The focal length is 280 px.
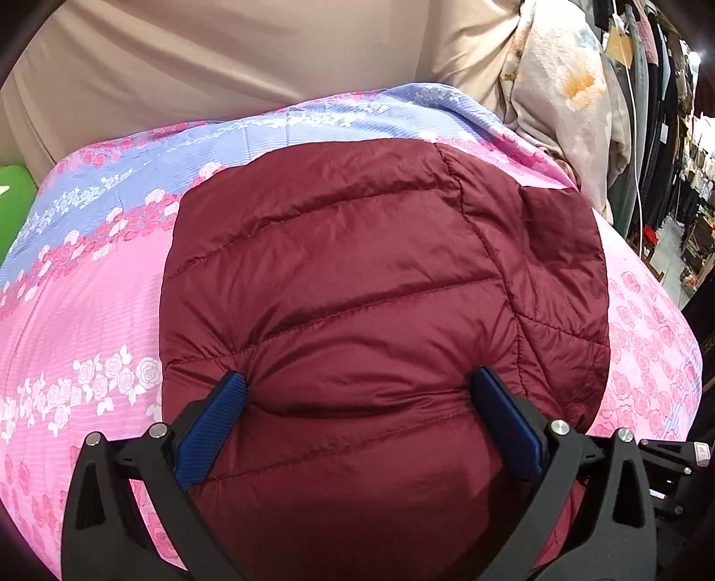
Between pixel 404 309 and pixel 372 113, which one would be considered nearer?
pixel 404 309

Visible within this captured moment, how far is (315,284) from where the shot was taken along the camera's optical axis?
0.11m

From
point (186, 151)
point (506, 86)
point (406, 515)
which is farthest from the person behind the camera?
point (506, 86)

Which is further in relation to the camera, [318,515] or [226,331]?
[226,331]

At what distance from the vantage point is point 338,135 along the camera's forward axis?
441 millimetres

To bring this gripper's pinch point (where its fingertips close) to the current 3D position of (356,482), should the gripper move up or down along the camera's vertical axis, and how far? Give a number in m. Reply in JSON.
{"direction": "down", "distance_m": 0.031}

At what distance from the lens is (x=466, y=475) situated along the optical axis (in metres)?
0.07

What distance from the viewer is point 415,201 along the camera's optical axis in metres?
0.13

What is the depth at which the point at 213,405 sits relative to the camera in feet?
0.26

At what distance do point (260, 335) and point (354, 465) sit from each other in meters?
0.07

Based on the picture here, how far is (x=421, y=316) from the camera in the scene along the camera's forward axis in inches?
4.16

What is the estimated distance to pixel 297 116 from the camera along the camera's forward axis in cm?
48.1

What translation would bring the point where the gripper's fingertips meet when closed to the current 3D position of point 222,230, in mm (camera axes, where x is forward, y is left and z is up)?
(9, 75, 69)

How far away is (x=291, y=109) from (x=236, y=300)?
586mm

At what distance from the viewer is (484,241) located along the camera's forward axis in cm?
12.4

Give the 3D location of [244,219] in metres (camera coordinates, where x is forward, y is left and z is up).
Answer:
(0.136, 0.060, 0.038)

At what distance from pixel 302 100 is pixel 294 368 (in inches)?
25.67

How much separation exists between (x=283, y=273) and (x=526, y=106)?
69.0cm

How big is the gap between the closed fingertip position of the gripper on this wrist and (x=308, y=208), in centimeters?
8.0

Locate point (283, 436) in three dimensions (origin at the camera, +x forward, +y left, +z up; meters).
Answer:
(0.094, 0.028, -0.057)

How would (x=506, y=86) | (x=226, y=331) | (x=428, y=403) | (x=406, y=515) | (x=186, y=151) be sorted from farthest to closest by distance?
1. (x=506, y=86)
2. (x=186, y=151)
3. (x=226, y=331)
4. (x=428, y=403)
5. (x=406, y=515)

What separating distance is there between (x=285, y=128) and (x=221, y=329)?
457 millimetres

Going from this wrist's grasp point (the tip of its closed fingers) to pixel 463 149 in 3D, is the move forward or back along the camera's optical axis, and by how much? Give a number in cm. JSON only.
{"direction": "forward", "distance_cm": 30.2}

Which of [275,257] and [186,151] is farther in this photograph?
[186,151]

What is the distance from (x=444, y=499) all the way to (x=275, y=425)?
7.1cm

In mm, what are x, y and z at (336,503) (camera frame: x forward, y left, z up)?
(74, 7, -74)

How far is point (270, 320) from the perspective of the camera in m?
0.11
